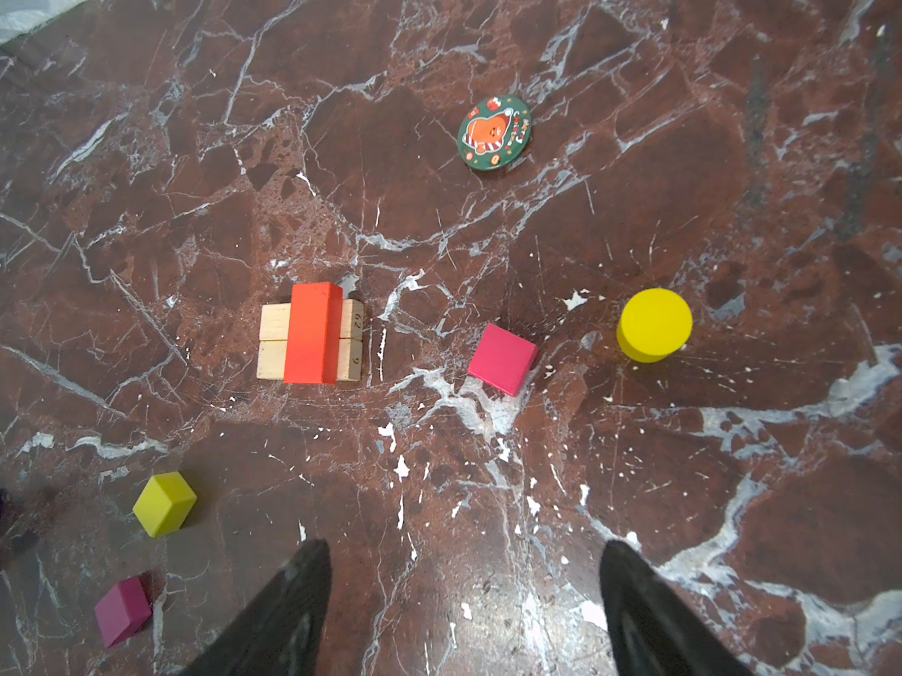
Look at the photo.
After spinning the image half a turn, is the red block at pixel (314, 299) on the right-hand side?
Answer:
Yes.
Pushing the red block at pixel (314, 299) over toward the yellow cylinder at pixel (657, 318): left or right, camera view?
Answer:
Right.
